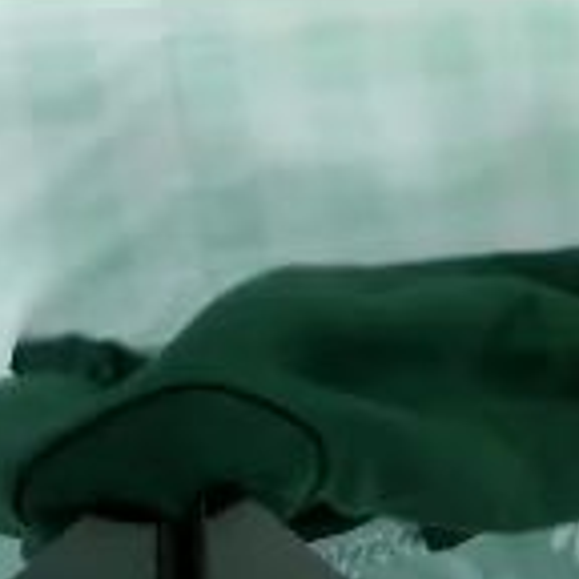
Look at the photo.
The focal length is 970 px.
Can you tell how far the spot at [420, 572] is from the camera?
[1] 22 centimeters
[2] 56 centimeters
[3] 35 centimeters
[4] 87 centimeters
[2] 56 centimeters
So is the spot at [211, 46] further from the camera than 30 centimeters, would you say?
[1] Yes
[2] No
[1] Yes
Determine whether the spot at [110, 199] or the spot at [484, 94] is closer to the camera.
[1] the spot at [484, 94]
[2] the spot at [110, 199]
[2] the spot at [110, 199]
